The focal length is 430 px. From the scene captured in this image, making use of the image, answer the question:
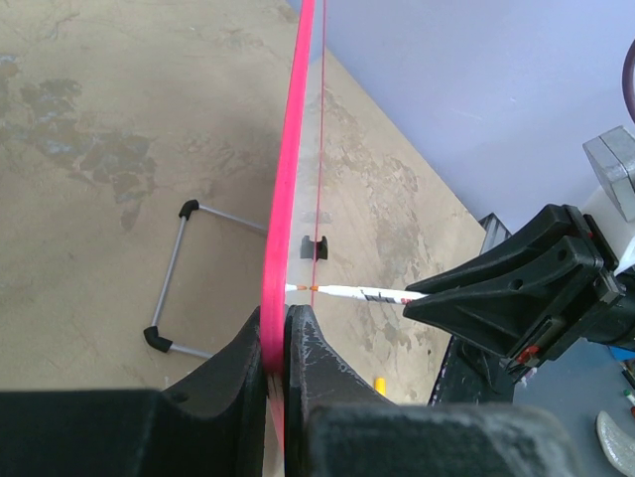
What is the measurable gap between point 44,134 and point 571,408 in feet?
2.666

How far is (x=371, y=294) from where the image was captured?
321 mm

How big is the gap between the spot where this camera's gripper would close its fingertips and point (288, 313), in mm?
19

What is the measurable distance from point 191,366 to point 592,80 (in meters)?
0.728

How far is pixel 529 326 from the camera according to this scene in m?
0.289

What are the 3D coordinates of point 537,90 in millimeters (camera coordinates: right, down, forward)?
(371, -249, 725)

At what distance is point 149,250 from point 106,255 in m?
0.038

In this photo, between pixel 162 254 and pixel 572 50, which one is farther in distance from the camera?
pixel 572 50

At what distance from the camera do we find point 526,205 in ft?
2.723

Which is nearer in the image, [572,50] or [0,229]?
[0,229]

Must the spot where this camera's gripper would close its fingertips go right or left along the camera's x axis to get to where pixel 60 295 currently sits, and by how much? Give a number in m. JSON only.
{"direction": "left", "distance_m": 0.185}

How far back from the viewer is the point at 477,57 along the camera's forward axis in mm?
741

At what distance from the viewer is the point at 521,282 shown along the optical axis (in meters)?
0.282

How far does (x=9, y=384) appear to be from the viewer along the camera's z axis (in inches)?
10.75

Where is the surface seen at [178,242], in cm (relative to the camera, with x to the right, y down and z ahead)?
(-13.2, 0.4, 40.0)

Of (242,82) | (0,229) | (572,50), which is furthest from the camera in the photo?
(572,50)

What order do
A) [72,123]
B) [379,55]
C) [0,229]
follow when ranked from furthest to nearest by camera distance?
[379,55], [72,123], [0,229]

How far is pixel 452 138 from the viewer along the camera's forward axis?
2.732ft

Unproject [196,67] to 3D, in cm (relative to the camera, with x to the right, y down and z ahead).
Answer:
(-15.5, -22.0, 54.4)

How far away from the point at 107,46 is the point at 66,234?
9.65 inches

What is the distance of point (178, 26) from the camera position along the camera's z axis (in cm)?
56.2

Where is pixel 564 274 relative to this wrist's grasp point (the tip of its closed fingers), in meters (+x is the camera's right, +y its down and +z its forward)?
(0.160, -0.005, 0.111)

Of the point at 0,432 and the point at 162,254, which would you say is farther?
the point at 162,254

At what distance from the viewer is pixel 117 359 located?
12.64 inches

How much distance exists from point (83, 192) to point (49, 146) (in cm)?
5.1

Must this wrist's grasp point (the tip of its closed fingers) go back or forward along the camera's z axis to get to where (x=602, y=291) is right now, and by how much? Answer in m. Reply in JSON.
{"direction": "forward", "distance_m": 0.102}

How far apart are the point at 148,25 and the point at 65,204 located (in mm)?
293
